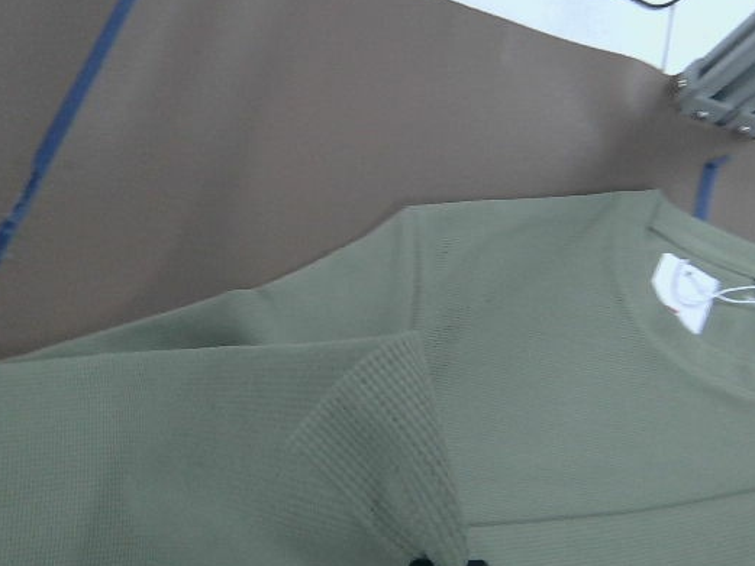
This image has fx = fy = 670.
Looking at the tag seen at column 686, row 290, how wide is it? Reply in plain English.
Roughly 0.037m.
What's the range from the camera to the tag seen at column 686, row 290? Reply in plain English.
Estimated at 0.385m.
